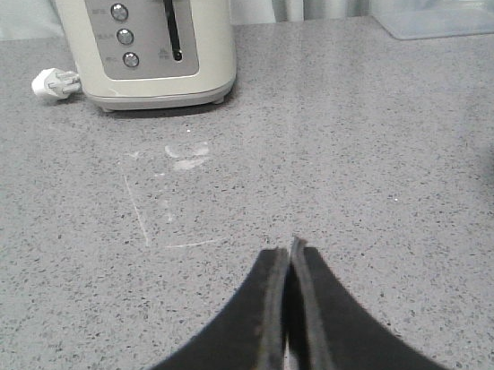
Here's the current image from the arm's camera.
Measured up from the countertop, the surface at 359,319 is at 152 mm.
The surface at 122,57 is 66 mm above the countertop.
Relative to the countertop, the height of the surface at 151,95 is 28 mm.
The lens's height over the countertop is 223 mm.
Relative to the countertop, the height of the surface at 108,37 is 84 mm.
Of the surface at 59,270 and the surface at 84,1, the surface at 59,270 is lower.
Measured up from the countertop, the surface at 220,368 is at 161 mm.
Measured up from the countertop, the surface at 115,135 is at 0 mm.
